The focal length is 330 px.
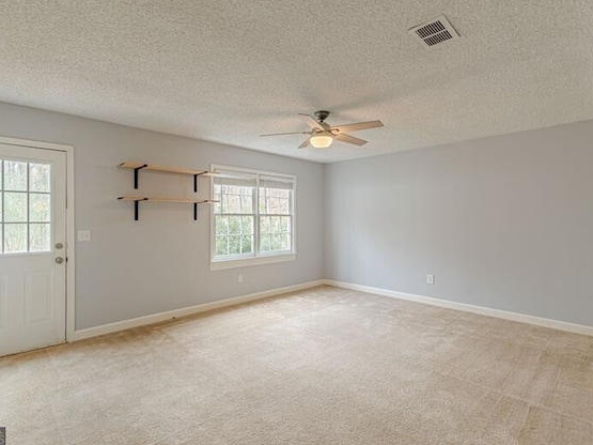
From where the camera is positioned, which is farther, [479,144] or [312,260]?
[312,260]

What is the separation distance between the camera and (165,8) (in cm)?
182

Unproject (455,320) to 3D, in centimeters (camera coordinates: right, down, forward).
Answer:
(214, 132, 454)

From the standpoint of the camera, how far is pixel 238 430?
2.12 meters

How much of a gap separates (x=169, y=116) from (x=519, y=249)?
4.83m

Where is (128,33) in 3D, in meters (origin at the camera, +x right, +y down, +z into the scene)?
(-1.08, -1.22, 2.06)

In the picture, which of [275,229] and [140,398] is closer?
[140,398]

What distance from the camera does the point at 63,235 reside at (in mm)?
3549

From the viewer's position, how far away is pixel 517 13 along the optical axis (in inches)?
76.6

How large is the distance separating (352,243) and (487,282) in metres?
2.35

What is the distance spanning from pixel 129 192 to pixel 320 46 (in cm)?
302

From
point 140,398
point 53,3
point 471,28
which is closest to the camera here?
point 53,3

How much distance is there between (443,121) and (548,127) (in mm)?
1458

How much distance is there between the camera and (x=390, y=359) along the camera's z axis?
3236mm

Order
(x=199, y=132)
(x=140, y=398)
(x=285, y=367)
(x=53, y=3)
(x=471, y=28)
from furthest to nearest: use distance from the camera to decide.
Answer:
(x=199, y=132)
(x=285, y=367)
(x=140, y=398)
(x=471, y=28)
(x=53, y=3)

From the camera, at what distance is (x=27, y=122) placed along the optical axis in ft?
10.9

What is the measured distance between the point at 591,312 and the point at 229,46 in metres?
4.92

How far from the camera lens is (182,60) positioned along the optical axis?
2.42 m

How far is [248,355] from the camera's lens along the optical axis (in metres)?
3.27

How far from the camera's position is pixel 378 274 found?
604cm

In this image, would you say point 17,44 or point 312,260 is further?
point 312,260

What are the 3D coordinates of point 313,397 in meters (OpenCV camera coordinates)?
(0.13, 1.34, 2.53)

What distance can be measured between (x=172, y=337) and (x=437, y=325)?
3.28 m
